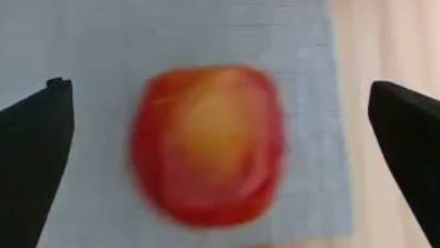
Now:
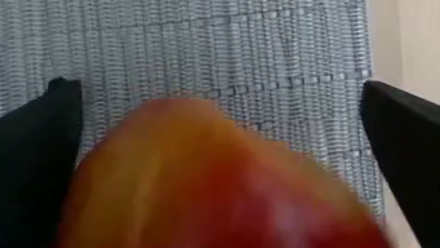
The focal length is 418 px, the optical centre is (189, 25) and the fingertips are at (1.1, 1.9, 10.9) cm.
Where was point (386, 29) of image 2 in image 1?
[351, 87]
